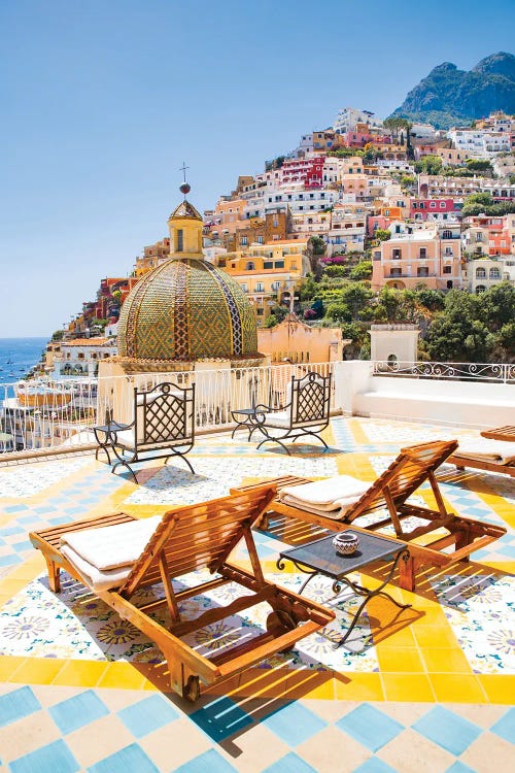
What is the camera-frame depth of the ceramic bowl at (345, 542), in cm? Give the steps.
Edges: (332, 543), (358, 543)
Real size across the view ≈ 12.7 cm
Apparent size = 358 − 332 = 26 px
Focal length ≈ 600 px
Depth = focal length × real size / apparent size = 600 × 12.7 / 26 = 293.1 cm
